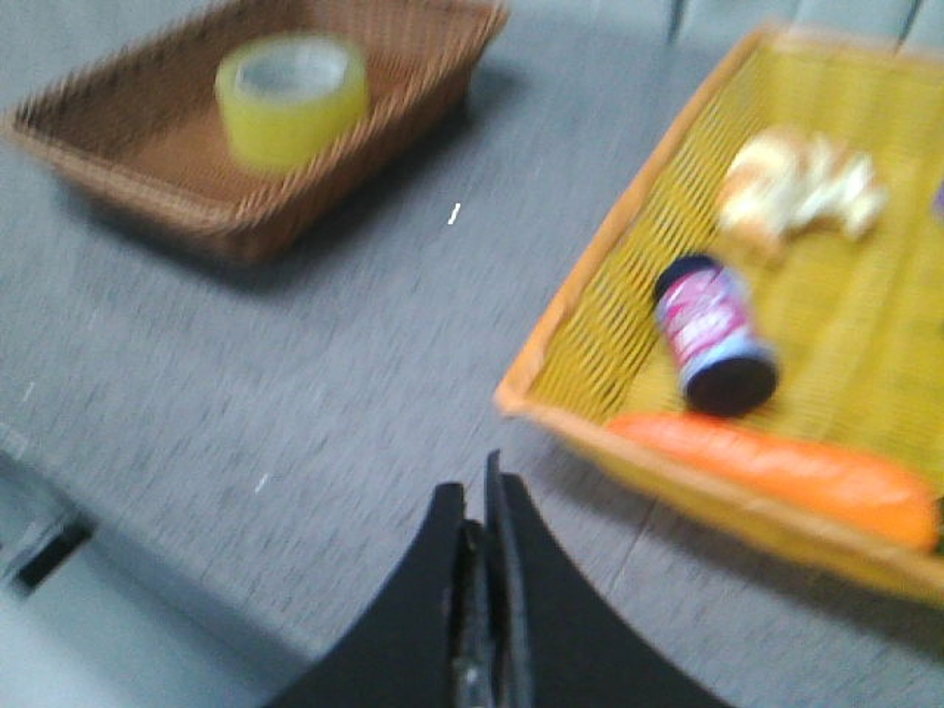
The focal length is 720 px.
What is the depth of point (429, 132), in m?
0.612
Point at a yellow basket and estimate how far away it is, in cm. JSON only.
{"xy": [850, 313], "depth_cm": 42.9}
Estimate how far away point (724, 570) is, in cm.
32.9
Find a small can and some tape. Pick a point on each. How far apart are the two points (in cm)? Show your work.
Small can: at (726, 365), depth ≈ 34.9 cm
Tape: at (289, 89), depth ≈ 55.9 cm
Difference across the image ≈ 33.0 cm
Depth difference = 55.9 - 34.9 = 21.0 cm
Total distance = √(difference across the image² + depth difference²) = √(33.0² + 21.0²) = 39.1 cm
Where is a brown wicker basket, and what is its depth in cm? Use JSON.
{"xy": [129, 129], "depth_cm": 58.1}
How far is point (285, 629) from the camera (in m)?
0.317
